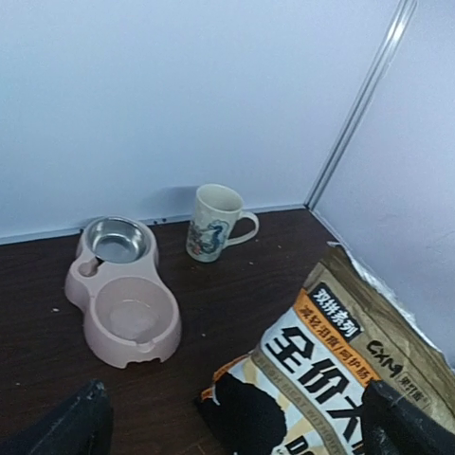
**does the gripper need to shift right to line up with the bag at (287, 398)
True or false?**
True.

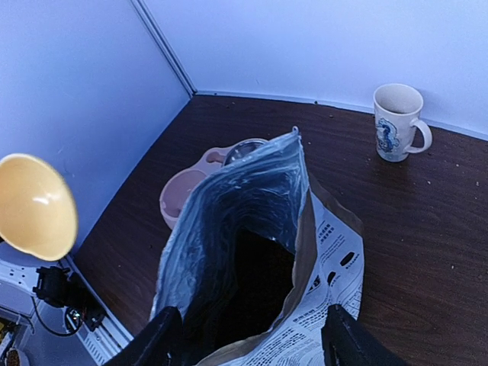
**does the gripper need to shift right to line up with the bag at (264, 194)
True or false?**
True.

